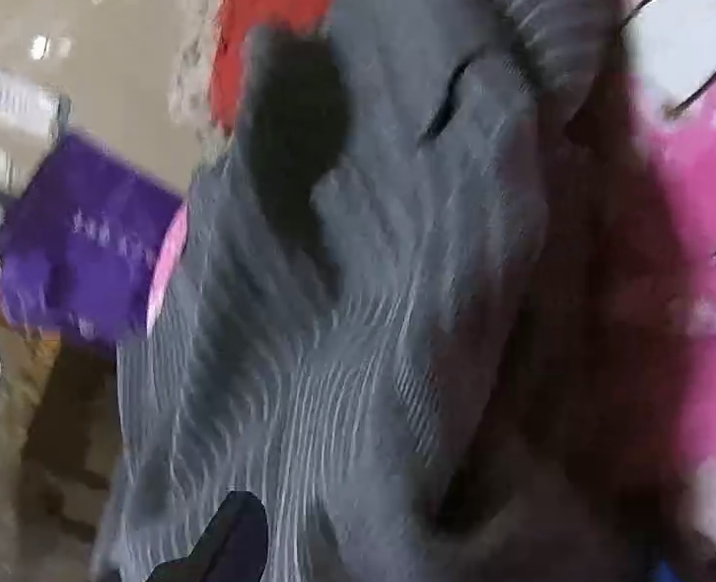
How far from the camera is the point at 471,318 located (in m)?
0.10

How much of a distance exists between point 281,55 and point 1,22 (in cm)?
162.4

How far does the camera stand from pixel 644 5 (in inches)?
5.60

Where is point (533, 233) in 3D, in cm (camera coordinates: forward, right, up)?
(10.5, 3.1, 1.1)

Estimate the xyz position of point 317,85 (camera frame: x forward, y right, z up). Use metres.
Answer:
(0.241, -0.018, 0.084)

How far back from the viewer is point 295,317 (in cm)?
20.4

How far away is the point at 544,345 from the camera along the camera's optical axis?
0.11 meters

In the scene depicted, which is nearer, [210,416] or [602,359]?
[602,359]

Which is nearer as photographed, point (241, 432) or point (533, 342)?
point (533, 342)

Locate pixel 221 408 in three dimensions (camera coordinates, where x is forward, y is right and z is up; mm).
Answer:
(215, -50, -42)

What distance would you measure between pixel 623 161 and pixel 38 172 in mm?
861

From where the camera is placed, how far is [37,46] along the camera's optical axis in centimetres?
142.7

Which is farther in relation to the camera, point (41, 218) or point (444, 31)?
point (41, 218)

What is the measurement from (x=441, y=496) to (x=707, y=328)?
2.44 inches

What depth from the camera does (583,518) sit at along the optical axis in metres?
0.09

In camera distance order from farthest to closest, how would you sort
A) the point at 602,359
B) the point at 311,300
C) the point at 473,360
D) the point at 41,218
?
the point at 41,218
the point at 311,300
the point at 602,359
the point at 473,360

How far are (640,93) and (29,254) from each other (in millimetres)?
859

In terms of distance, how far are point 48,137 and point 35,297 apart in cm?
113.2

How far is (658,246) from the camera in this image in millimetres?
123

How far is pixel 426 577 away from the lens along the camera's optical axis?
87 millimetres

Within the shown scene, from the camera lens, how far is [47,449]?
65.65 inches

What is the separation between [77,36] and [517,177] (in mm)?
1625

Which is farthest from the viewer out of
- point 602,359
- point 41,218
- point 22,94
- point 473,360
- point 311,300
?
point 22,94
